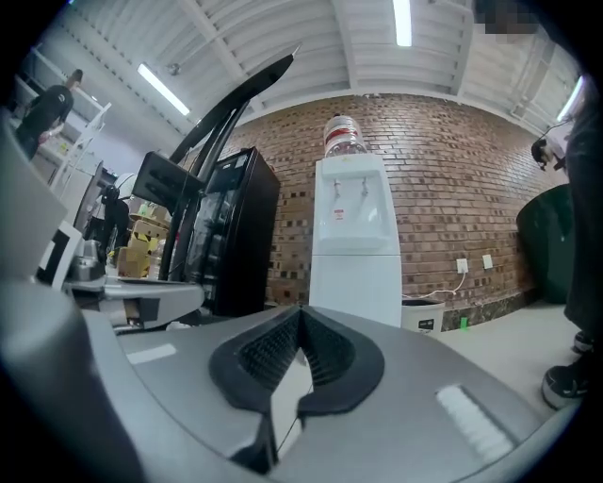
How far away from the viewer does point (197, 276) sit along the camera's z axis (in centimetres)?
59.6

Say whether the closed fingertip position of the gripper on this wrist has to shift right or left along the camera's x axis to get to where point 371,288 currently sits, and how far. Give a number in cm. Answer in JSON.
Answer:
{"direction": "right", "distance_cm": 21.9}

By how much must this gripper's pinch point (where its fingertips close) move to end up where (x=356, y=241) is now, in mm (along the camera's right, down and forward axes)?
(181, -41, 330)

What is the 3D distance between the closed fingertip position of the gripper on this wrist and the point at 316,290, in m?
0.365

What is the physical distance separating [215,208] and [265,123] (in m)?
1.607

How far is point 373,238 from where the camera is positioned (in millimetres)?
425

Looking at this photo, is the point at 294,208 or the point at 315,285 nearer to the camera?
the point at 315,285

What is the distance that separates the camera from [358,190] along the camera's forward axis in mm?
533

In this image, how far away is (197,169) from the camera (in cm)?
66.3

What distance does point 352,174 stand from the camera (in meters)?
0.536

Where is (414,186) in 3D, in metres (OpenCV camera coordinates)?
(0.776, -0.360, 0.808)

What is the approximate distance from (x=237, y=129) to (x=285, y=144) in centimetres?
118.1

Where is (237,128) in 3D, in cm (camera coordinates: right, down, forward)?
(-97.9, -167.2, 175.6)

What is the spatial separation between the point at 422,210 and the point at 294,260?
2.962 ft

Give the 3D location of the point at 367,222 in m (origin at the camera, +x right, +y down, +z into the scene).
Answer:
(0.238, -0.058, 0.487)

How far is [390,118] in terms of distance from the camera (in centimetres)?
102.1

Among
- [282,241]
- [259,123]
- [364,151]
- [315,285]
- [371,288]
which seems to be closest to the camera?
[371,288]

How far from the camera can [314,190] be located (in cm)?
101.9

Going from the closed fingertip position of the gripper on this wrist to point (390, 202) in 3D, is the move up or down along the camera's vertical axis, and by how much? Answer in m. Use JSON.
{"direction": "up", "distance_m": 0.181}

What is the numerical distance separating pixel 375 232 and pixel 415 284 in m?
0.518

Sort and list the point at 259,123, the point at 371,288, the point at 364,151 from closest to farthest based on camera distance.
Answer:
the point at 371,288 → the point at 364,151 → the point at 259,123

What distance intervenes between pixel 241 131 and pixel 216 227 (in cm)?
186.6

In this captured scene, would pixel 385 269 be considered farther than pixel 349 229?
No

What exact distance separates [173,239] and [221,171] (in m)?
0.494

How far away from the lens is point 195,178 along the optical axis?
411 mm

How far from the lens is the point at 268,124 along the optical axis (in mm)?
1503

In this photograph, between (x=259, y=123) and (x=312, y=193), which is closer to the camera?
(x=312, y=193)
